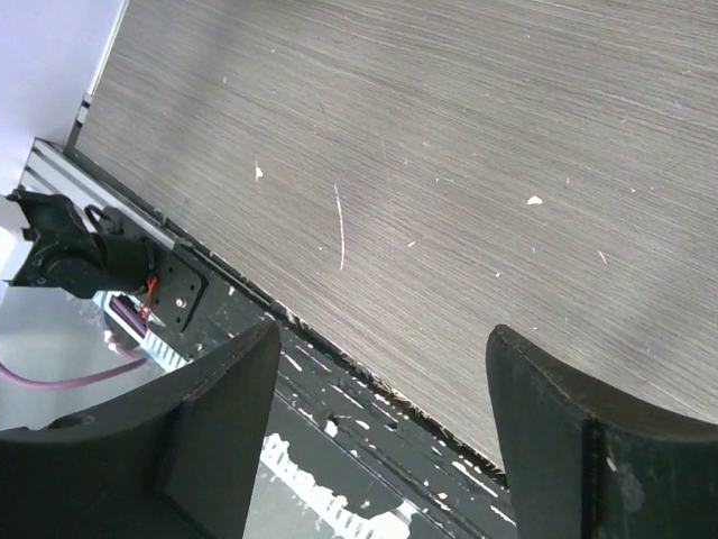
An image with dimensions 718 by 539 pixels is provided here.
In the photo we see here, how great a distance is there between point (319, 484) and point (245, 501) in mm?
352

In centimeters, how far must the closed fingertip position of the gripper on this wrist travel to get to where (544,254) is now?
24.8

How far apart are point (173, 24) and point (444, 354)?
0.504 meters

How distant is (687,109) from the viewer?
1.034 ft

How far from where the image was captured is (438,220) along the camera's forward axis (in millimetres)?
401

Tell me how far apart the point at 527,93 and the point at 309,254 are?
236mm

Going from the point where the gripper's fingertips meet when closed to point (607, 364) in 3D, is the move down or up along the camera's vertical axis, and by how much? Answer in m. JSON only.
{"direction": "down", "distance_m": 0.047}

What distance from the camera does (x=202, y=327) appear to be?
525 mm

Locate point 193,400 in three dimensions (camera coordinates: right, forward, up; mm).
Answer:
(-29, 87, -23)

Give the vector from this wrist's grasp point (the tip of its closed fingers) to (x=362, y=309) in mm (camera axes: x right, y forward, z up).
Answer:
(-2, 283, -16)

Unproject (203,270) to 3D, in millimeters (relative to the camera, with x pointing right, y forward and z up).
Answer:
(-166, 532, -1)

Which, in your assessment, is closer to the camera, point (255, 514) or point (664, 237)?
point (664, 237)

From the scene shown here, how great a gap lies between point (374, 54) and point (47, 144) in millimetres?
543

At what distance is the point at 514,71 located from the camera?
1.239ft

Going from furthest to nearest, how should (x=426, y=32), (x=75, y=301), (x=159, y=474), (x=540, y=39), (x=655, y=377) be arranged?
(x=75, y=301) → (x=426, y=32) → (x=540, y=39) → (x=655, y=377) → (x=159, y=474)

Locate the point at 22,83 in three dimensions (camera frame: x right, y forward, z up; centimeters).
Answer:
(-45.4, 68.4, 25.2)

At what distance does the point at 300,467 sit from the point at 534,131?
35.6 centimetres

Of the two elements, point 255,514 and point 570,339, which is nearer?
point 570,339

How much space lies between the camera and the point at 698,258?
306 mm

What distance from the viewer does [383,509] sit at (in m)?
0.405

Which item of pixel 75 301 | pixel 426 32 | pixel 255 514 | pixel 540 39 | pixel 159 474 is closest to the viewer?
pixel 159 474

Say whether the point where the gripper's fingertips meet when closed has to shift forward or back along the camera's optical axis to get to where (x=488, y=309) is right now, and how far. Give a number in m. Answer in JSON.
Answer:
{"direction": "forward", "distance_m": 0.226}

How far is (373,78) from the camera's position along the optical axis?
1.457 ft

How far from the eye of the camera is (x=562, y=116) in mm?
356

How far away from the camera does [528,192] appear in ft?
1.199

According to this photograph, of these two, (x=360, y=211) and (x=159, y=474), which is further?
(x=360, y=211)

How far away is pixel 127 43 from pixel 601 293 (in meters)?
0.632
